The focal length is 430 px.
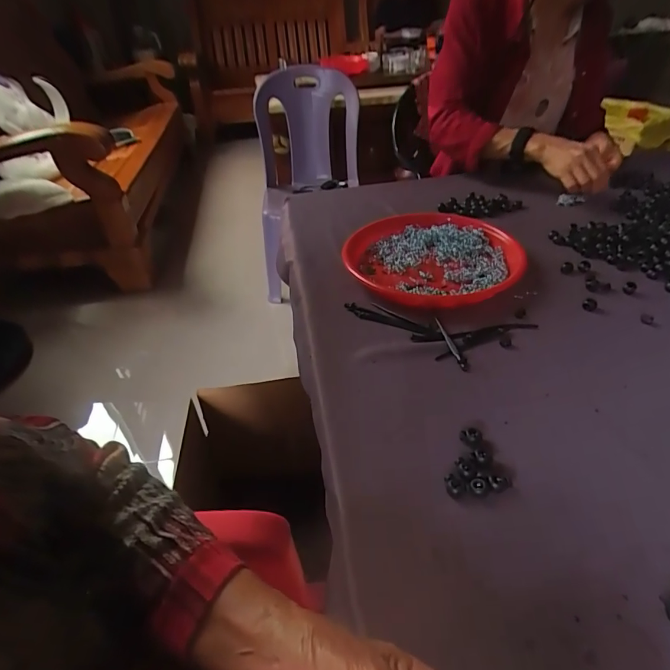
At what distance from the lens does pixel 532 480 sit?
1.196 feet

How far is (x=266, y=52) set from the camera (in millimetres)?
2198

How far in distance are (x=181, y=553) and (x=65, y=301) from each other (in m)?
1.449

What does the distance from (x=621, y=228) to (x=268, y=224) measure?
978mm

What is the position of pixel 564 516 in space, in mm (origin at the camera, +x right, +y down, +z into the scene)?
(180, 142, 340)

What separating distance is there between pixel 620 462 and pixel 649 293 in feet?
0.987

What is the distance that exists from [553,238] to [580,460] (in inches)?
17.05

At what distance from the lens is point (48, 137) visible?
117.0 cm

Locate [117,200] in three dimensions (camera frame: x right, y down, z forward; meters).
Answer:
(-0.698, -0.431, 1.387)

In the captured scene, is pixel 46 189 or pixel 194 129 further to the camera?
pixel 194 129

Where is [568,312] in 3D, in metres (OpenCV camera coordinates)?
(0.293, -0.028, 0.543)

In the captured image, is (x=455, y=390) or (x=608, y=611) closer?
(x=608, y=611)

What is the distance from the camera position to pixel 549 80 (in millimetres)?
960

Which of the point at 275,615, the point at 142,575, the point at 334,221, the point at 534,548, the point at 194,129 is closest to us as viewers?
the point at 275,615

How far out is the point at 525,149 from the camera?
0.812 m

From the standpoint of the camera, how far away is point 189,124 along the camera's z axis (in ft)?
8.337

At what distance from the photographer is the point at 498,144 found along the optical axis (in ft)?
2.748

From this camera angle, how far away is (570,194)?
808 millimetres

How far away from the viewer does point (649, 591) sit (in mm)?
293

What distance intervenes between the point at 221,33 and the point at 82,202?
1.426 metres

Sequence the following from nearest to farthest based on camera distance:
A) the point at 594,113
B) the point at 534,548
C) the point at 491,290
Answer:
the point at 534,548, the point at 491,290, the point at 594,113

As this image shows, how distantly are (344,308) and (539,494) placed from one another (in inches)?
12.49

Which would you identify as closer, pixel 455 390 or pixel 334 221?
pixel 455 390
